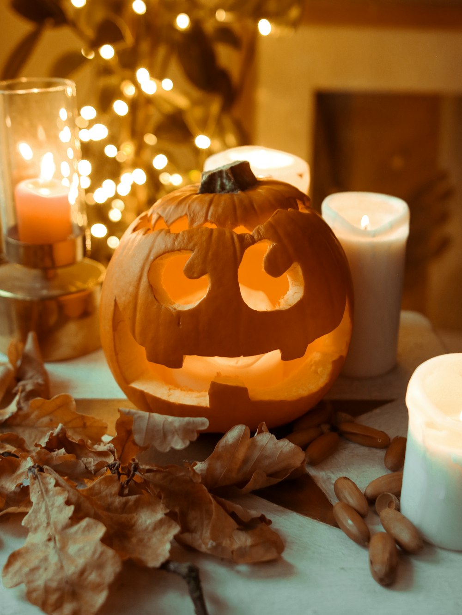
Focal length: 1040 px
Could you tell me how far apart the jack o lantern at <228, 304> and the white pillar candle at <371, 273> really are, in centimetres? 18.0 cm
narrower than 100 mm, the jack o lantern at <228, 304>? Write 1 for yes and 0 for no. 0
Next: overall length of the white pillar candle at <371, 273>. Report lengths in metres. 0.159 m
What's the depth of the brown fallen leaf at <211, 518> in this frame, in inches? 27.6 in
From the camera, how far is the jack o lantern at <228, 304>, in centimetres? 76.9 cm
